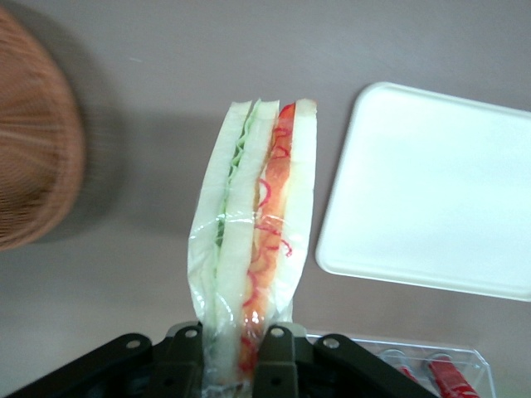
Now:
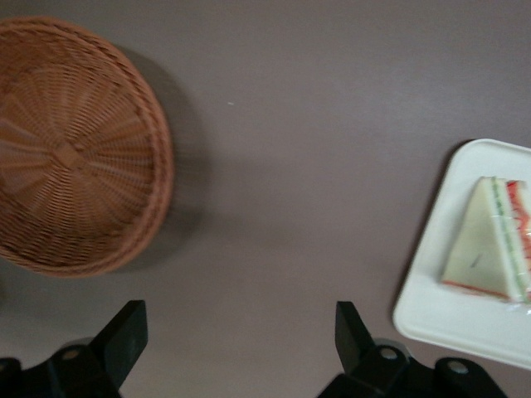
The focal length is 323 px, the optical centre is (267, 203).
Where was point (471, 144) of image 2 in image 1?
[372, 89]
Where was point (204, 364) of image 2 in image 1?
[149, 317]
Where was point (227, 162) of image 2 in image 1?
[140, 121]
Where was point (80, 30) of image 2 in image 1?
out of view
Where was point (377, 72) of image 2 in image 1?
[278, 20]
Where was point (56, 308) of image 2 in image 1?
out of view
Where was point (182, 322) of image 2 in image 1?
[121, 282]
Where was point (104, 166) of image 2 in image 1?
[8, 134]
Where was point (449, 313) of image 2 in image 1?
[364, 247]
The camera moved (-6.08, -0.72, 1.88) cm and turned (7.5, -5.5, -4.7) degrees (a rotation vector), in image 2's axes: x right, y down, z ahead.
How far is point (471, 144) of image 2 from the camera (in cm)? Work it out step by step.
Match in image 1: (372, 89)
Lens distortion: small
Without the rotation = (372, 89) rotated by (-7.5, 5.5, 4.7) degrees = (410, 141)
Disparity in x = 410 − 471 = -61 px
Pixels from centre = 410 − 267 = 143 px
Depth = (focal length × move right − pixels from centre × move ahead) / disparity = (323 × (-6.08) − 143 × 1.88) / (-61) = (-1963.84 − 268.84) / (-61) = -2232.68 / (-61) = 36.6 cm
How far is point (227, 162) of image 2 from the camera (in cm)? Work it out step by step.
Match in image 1: (140, 121)
Lens distortion: small
Without the rotation = (140, 121) rotated by (-7.5, 5.5, 4.7) degrees = (182, 158)
Disparity in x = 182 − 227 = -45 px
Pixels from centre = 182 − 267 = -85 px
Depth = (focal length × move right − pixels from centre × move ahead) / disparity = (323 × (-6.08) − (-85) × 1.88) / (-45) = (-1963.84 − (-159.8)) / (-45) = -1804.04 / (-45) = 40.1 cm
